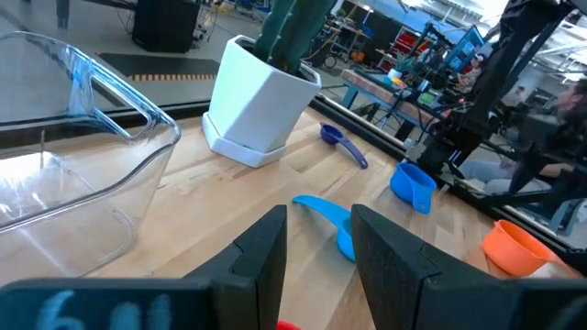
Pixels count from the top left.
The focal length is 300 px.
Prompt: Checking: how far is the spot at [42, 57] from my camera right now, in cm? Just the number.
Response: 24.7

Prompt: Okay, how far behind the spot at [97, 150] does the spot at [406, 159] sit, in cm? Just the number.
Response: 37.7

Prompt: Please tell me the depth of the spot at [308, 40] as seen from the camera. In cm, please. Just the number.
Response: 36.8

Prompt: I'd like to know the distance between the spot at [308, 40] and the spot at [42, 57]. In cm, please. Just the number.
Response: 26.7

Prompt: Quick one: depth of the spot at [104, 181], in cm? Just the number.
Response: 28.4

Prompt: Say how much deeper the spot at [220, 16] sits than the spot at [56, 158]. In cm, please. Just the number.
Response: 435.1

